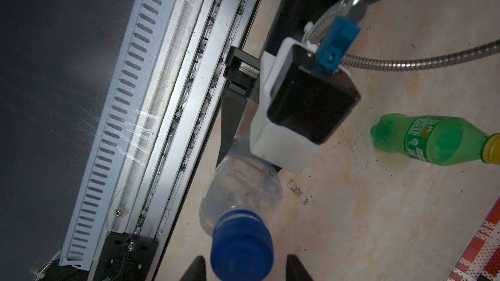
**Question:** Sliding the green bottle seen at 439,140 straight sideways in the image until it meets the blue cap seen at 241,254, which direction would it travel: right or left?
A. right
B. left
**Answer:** B

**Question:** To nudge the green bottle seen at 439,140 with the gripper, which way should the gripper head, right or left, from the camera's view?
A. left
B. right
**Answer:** B

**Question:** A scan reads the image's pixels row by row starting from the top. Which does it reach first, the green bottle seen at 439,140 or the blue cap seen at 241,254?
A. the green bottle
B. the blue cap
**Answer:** A

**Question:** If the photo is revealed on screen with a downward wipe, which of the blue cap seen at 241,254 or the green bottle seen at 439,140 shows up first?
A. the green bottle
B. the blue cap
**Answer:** A

